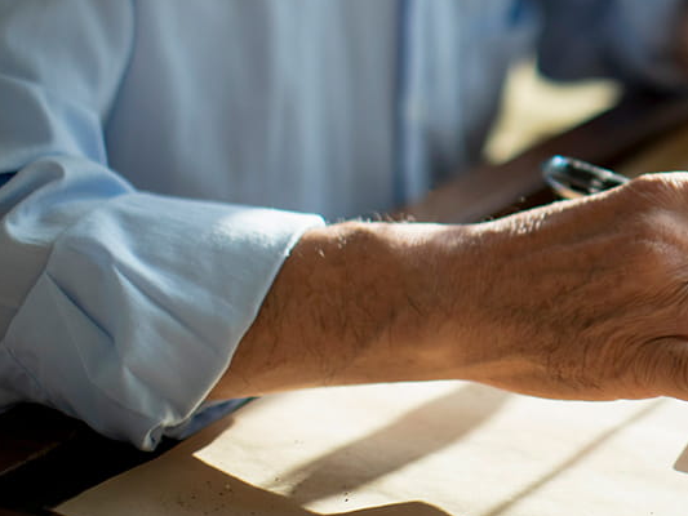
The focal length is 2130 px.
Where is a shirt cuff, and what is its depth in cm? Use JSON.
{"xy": [142, 310], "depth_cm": 62.3}
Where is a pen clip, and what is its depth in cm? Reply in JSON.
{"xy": [578, 177], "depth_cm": 71.9}
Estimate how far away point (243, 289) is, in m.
0.630
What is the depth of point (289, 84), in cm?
87.2
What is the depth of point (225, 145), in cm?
85.3
